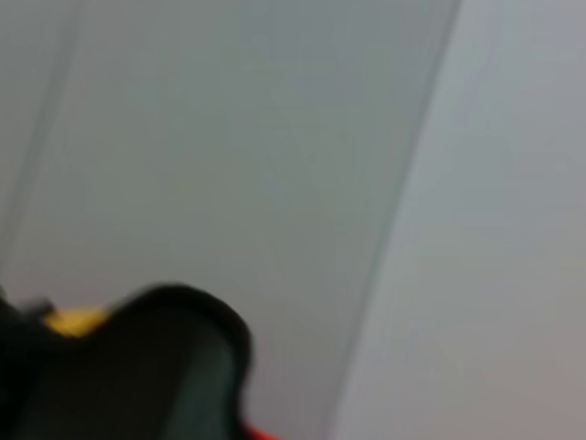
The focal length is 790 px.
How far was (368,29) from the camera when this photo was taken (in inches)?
27.13

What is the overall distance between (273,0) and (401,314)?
291 mm

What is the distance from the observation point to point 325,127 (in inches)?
26.90

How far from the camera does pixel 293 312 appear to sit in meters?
0.685

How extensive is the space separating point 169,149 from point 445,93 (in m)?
0.243

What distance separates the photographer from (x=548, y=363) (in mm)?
637

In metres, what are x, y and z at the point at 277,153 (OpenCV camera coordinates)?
(-0.013, -0.057, 0.672)

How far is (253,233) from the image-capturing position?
2.197 ft

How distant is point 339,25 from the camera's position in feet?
2.233

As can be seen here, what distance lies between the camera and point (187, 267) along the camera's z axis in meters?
0.653

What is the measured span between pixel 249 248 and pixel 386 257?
121 mm

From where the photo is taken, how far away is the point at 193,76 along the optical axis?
25.40 inches

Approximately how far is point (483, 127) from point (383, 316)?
187 millimetres

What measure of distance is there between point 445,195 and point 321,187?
0.108 m

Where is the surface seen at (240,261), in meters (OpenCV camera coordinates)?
(-0.044, 0.035, 0.667)

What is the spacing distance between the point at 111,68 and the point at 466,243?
1.102 feet

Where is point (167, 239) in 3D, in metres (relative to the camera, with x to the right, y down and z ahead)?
(-0.103, 0.016, 0.647)

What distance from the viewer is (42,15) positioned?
61.2 cm
